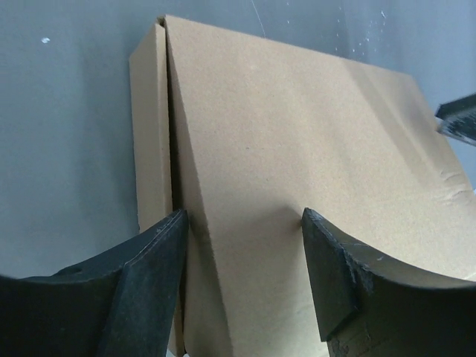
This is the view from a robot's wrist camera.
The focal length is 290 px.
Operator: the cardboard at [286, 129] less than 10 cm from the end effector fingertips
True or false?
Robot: true
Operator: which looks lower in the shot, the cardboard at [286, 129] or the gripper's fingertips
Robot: the gripper's fingertips
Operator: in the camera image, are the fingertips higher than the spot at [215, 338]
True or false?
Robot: true
